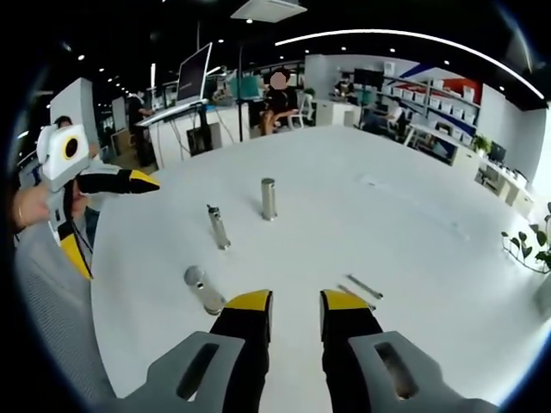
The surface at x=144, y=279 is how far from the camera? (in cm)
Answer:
roughly 17 cm
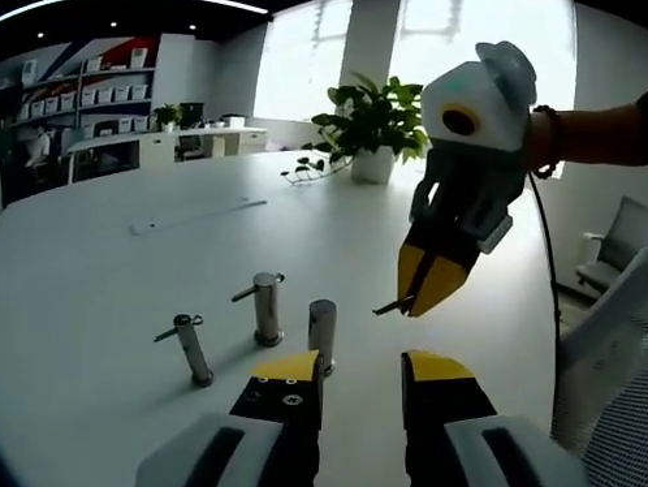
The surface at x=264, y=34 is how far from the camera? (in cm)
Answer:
roughly 357 cm
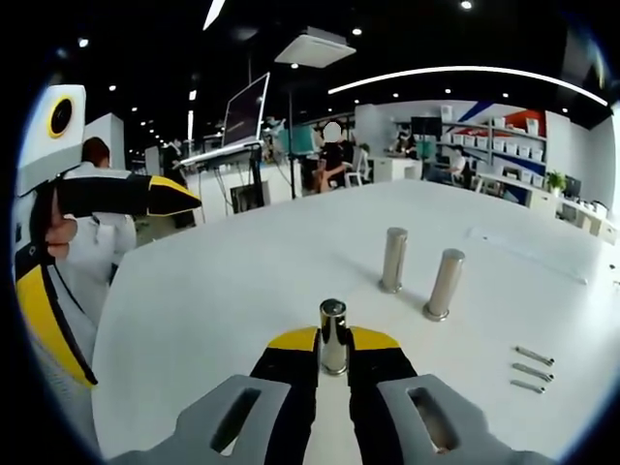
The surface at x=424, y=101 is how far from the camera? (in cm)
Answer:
roughly 398 cm
